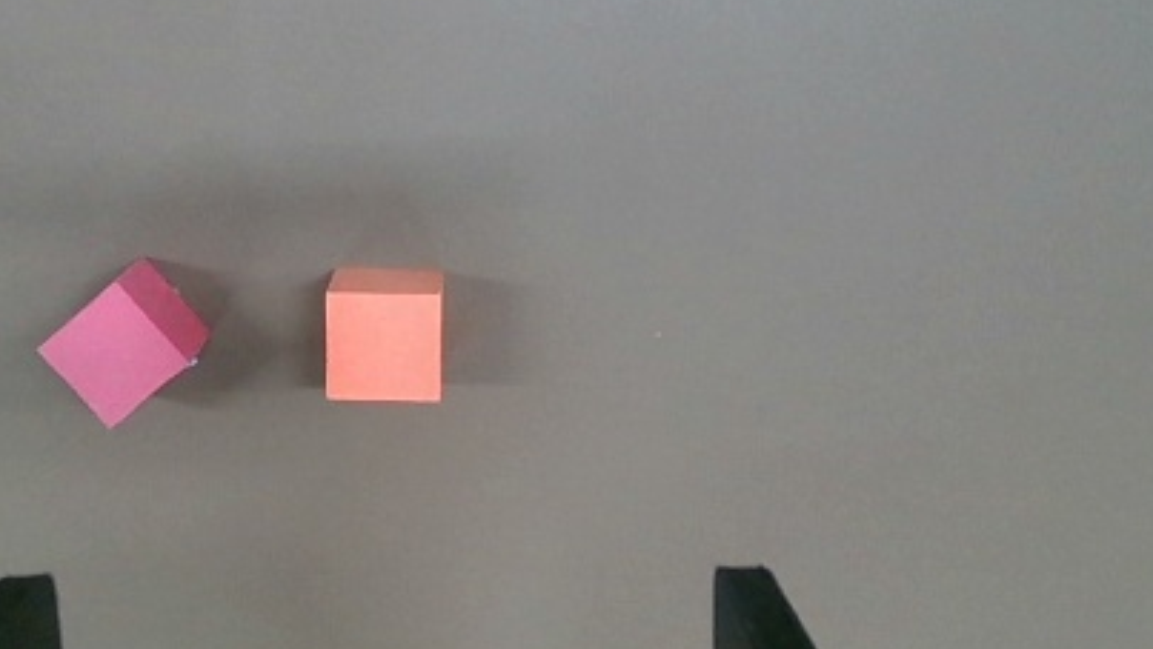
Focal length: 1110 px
Input: If the arms must not cross, with one working from the image's left and the other from its right, which object goes to the left arm, the orange cube seen at 381,310 or the pink block seen at 133,338?
Output: the pink block
Input: If paper is unrolled rightward across the image from beyond both, which of the pink block seen at 133,338 or the orange cube seen at 381,310 vanishes under it first?
Output: the pink block
